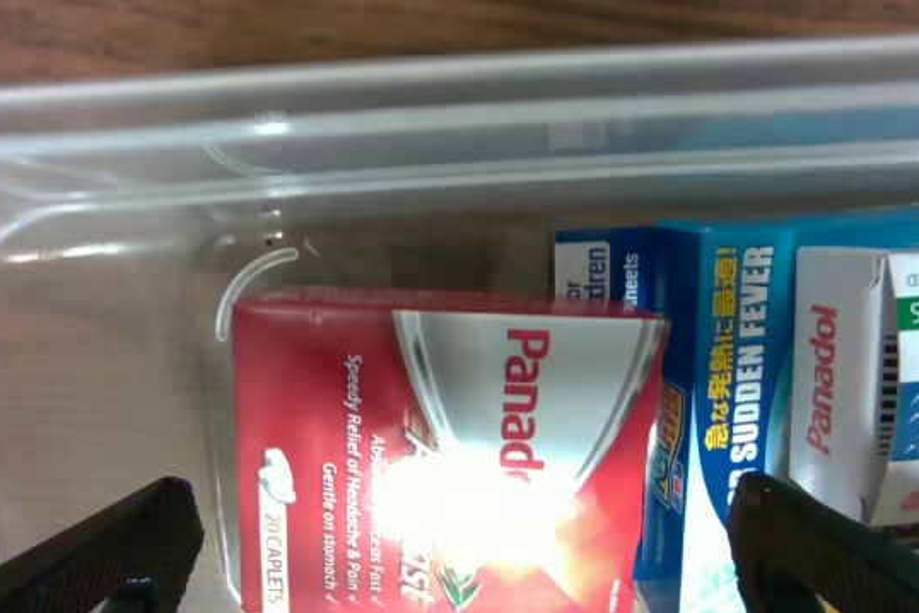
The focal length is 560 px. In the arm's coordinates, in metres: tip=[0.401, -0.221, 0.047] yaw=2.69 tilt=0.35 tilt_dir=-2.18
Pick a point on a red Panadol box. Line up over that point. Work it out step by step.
Red Panadol box: pixel (448, 408)
Where the gripper would land: (440, 465)
Error right in the picture ≈ 0.001 m
Error up in the picture ≈ 0.012 m
Picture right, in the arm's axes = (cos(yaw), sin(yaw)) = (cos(2.69), sin(2.69)) = (-0.900, 0.436)
Picture up, in the arm's axes = (-sin(yaw), cos(yaw)) = (-0.436, -0.900)
Move = error right × picture right + error up × picture up = 0.001 × (-0.900, 0.436) + 0.012 × (-0.436, -0.900) = (-0.006, -0.010) m
Target = tip + move = (0.401, -0.221) + (-0.006, -0.010) = (0.395, -0.231) m
Distance to move = √((-0.006)² + (-0.010)²) = 0.012 m
Lined up before the move (within 0.02 m)? 0.012 < 0.02, so yes
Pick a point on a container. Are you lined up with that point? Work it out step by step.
Container: pixel (113, 204)
Where the gripper would land: (440, 465)
Error right in the picture ≈ -0.083 m
Error up in the picture ≈ 0.053 m
Picture right, in the arm's axes = (cos(yaw), sin(yaw)) = (cos(2.69), sin(2.69)) = (-0.900, 0.436)
Picture up, in the arm's axes = (-sin(yaw), cos(yaw)) = (-0.436, -0.900)
Move = error right × picture right + error up × picture up = -0.083 × (-0.900, 0.436) + 0.053 × (-0.436, -0.900) = (0.052, -0.084) m
Target = tip + move = (0.401, -0.221) + (0.052, -0.084) = (0.453, -0.305) m
Distance to move = √(0.052² + (-0.084)²) = 0.099 m
Lined up (within 0.02 m)? 0.099 ≥ 0.02, so no
